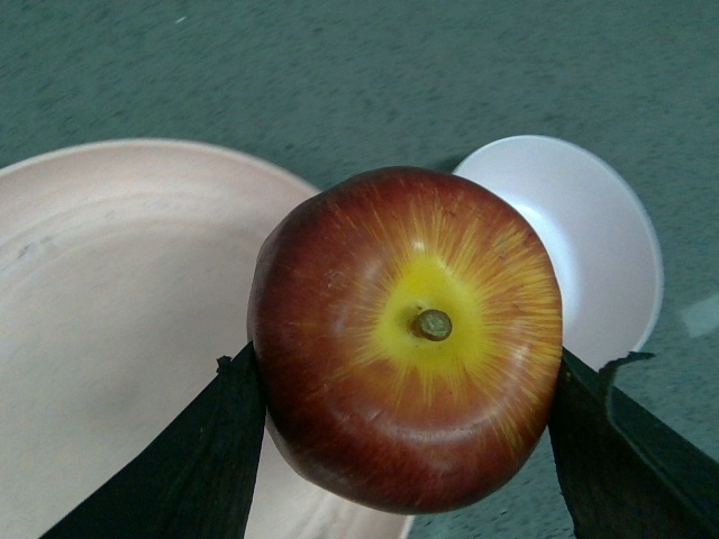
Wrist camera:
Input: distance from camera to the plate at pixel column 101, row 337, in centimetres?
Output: ~18.7 cm
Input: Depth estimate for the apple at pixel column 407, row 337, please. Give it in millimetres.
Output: ~85 mm
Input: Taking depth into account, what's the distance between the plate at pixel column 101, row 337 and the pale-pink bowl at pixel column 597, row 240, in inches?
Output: ~9.8 in
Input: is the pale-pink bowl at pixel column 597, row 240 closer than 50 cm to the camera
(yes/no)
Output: Yes
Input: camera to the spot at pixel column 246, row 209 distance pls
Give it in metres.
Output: ~0.203 m
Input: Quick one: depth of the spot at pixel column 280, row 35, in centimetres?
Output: ~25.5 cm
